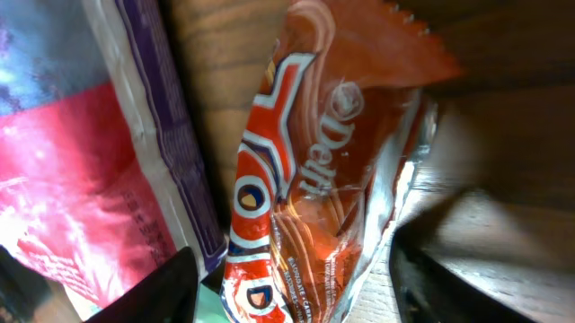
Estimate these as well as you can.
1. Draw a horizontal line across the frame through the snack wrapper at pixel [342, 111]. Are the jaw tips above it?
No.
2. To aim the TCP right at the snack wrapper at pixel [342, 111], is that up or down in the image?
Up.
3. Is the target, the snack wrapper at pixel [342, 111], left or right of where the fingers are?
Right.
